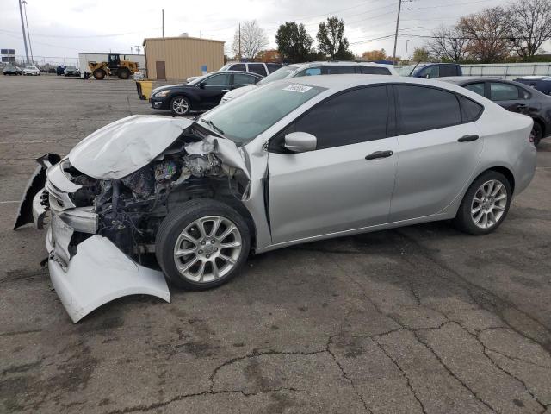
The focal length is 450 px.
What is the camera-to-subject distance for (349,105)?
3.94 meters

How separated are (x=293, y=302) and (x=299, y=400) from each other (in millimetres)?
1060

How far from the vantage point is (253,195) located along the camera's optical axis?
351 centimetres

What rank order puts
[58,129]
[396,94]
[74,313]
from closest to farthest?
[74,313] → [396,94] → [58,129]

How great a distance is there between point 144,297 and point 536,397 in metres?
2.63

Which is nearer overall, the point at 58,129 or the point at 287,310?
the point at 287,310

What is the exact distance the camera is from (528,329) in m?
3.13

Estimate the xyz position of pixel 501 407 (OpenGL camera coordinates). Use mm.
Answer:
(1204, -1066, -2385)

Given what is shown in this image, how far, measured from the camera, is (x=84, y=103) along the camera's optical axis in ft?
61.6

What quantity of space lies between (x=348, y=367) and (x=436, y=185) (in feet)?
7.42

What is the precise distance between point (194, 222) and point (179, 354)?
3.22 feet

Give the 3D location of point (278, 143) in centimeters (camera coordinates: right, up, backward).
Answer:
(2, 51, -363)

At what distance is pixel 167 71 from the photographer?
45.2m

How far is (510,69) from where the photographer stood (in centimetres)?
3675

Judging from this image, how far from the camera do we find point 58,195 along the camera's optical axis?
3.41m

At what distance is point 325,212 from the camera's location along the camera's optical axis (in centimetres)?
380

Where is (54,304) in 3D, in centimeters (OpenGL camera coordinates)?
(-161, -71, -327)

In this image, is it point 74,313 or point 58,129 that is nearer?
point 74,313

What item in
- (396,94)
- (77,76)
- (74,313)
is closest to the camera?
(74,313)

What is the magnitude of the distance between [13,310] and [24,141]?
7670 millimetres

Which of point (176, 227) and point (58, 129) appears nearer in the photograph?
point (176, 227)

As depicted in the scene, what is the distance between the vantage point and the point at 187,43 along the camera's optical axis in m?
44.9

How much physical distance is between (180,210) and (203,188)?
353mm
